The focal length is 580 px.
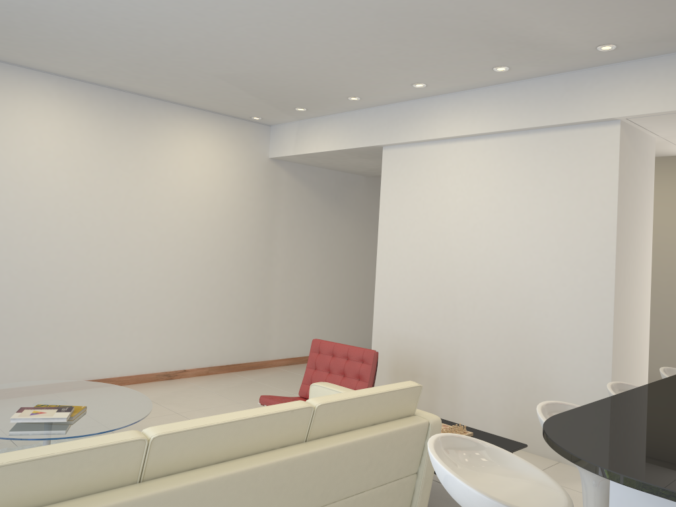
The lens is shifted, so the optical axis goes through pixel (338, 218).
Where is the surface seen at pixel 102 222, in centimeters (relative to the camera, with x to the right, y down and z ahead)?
(-249, 3, 619)

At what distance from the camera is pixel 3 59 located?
215 inches

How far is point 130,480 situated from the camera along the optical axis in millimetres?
2048

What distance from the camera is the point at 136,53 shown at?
199 inches

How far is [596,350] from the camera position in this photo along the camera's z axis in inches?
181

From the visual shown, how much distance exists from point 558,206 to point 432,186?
4.36 feet

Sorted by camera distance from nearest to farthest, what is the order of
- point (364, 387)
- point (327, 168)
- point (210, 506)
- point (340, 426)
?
point (210, 506)
point (340, 426)
point (364, 387)
point (327, 168)

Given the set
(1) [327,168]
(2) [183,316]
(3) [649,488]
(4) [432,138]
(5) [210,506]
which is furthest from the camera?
(1) [327,168]

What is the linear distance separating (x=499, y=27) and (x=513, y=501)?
3178mm

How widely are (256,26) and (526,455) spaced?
4046 millimetres

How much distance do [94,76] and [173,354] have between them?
3.18m

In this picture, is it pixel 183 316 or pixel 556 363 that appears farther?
pixel 183 316

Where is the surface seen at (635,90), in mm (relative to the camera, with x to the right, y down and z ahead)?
(2267, -978, 4456)

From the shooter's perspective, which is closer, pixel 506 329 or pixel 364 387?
pixel 364 387

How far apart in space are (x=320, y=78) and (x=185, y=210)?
2.46m

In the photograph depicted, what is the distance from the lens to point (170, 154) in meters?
6.73

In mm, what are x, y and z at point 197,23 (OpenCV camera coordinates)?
(-1024, -1427, 4265)

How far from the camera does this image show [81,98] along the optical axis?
237 inches

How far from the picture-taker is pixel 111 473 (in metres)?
1.99

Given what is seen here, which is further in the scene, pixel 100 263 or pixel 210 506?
pixel 100 263

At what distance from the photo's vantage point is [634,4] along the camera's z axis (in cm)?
353

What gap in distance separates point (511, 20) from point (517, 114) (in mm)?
1408

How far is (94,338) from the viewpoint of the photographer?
242 inches
